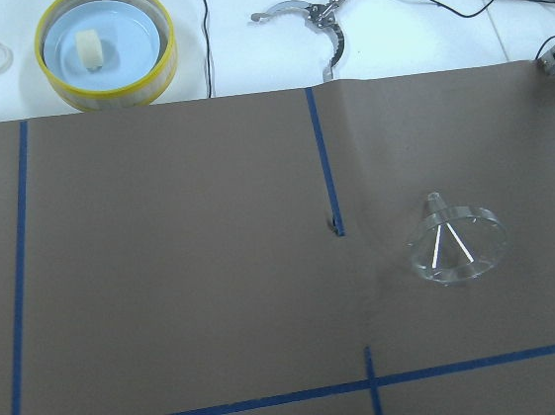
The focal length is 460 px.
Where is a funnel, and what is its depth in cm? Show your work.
Location: (454, 243)
Edge pixels: (417, 231), (500, 258)
Span in pixels = sqrt((500 - 417)**2 + (258 - 231)**2) = 87 px
Real span ~ 11.5 cm
Distance from the camera = focal length * real span / span in pixels = 460 * 11.5 / 87 = 60.8 cm
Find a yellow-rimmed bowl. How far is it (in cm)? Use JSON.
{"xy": [105, 41], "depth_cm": 72.6}
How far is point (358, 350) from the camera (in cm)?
54.4
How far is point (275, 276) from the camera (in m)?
0.570
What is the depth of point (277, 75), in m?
0.790
